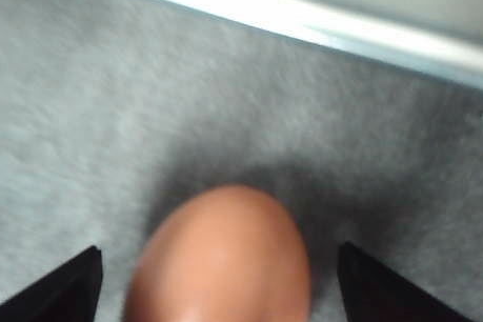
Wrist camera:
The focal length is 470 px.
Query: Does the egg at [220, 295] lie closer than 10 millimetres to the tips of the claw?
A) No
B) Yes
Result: A
